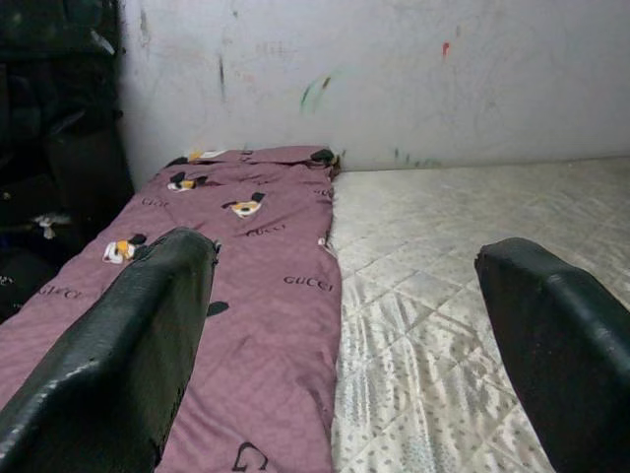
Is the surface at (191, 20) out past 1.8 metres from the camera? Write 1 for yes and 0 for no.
0

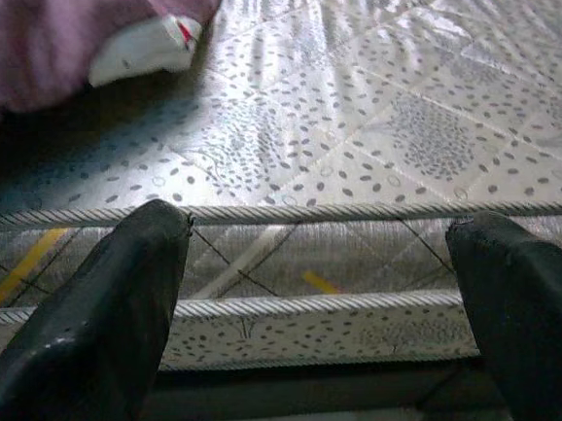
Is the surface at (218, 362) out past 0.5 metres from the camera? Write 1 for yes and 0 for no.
0

